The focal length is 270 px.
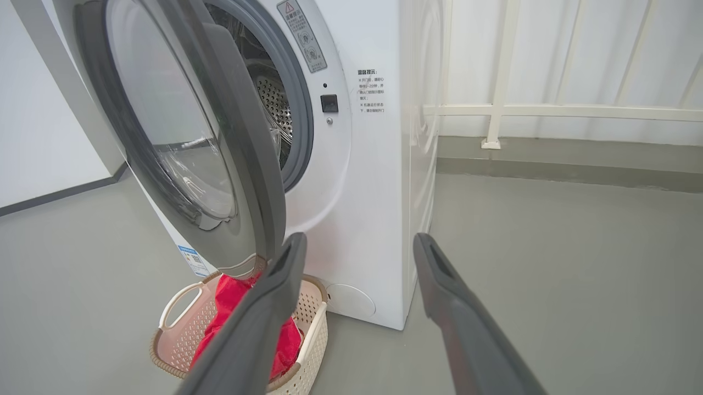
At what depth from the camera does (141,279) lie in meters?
0.73

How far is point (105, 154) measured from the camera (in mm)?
1247

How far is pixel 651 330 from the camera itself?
0.45m

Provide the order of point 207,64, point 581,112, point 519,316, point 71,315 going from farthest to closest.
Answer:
1. point 581,112
2. point 71,315
3. point 519,316
4. point 207,64

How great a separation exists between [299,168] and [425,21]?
269mm

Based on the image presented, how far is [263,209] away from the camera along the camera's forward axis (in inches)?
9.33

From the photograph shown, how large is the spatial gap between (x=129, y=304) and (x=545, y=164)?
1.28m

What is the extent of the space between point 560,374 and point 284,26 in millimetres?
642

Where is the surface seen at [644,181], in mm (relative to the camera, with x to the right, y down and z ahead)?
(926, -50, 814)

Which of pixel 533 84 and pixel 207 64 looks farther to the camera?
pixel 533 84

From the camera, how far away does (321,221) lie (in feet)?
1.38

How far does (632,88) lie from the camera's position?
0.79 m

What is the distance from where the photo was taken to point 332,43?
0.944 feet

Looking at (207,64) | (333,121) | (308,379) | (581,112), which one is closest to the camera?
(207,64)

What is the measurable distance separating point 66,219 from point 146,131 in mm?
1116

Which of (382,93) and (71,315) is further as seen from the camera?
(71,315)

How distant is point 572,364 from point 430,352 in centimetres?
22.8

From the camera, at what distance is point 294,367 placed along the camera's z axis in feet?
1.20

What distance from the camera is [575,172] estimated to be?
86.2 centimetres

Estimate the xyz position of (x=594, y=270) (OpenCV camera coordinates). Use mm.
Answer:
(542, 165, 586)

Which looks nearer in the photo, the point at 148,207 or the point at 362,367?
the point at 362,367

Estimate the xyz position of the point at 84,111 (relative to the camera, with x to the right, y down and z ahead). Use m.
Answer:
(-1.185, -0.381, 1.137)

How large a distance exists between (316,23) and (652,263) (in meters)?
0.85
